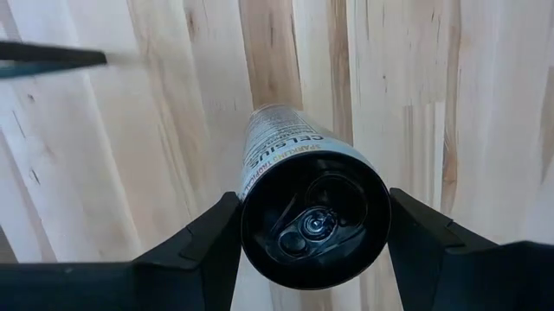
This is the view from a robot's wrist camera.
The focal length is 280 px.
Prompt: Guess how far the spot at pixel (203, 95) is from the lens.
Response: 0.247 metres

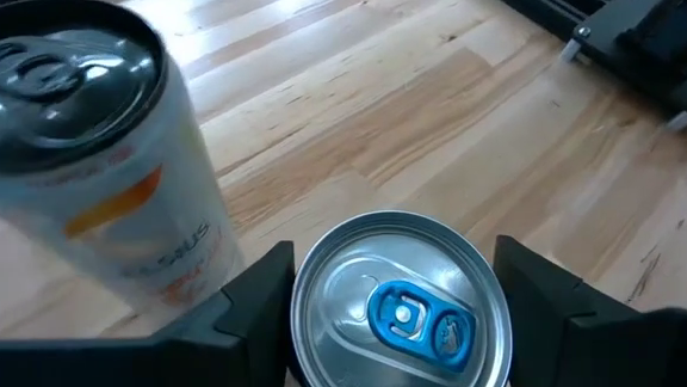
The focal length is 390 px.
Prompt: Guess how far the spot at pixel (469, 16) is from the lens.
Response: 0.378 metres

